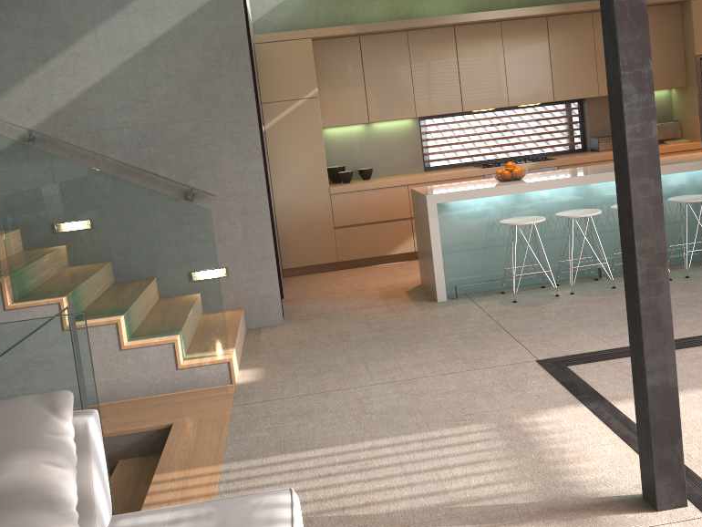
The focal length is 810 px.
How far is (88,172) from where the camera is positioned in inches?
198

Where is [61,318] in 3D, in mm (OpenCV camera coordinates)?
(-1066, 199, 3039)

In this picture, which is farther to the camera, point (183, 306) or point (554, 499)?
point (183, 306)

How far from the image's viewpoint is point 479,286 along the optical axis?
6.91 metres

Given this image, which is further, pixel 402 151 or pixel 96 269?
pixel 402 151

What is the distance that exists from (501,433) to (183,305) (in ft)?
7.43

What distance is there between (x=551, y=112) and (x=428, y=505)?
696cm

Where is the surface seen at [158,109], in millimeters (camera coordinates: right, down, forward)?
(-1507, -1202, 6277)

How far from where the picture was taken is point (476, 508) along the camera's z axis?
3.26 metres

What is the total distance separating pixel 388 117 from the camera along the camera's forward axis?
869 cm

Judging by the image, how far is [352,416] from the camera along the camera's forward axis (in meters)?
4.42

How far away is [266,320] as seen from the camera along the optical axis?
663 centimetres

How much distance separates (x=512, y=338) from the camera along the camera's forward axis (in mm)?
5443

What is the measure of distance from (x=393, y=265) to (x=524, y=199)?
2.13 meters

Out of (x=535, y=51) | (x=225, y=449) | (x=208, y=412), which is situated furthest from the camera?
(x=535, y=51)

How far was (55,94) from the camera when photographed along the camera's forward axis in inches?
244

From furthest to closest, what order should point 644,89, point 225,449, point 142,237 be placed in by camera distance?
point 142,237
point 225,449
point 644,89

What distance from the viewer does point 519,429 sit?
3.95 metres

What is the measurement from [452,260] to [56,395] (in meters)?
4.72

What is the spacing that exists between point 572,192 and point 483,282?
1097 mm

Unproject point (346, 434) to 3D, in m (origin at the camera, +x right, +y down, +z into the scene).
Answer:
(-0.02, 0.86, 4.18)

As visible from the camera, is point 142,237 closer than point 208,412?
No

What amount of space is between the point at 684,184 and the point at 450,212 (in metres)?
2.09
